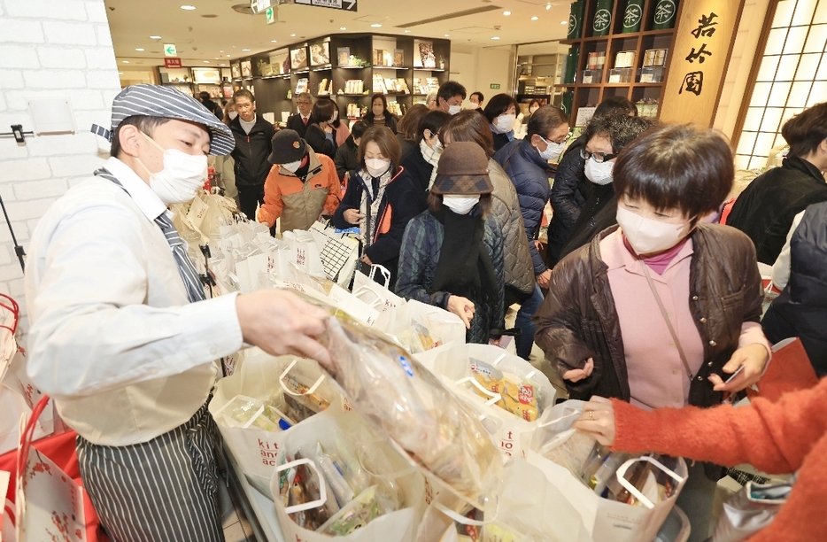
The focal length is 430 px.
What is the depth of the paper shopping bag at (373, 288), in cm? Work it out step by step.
Edges: (357, 270), (381, 312)
Physical size ≈ 20.0 cm
Size in the image = √((381 − 357)² + (312 − 270)²) = 48 px
Distance from the camera = focal length × physical size ÷ size in the image = 430 × 20.0 ÷ 48 = 179.2 cm
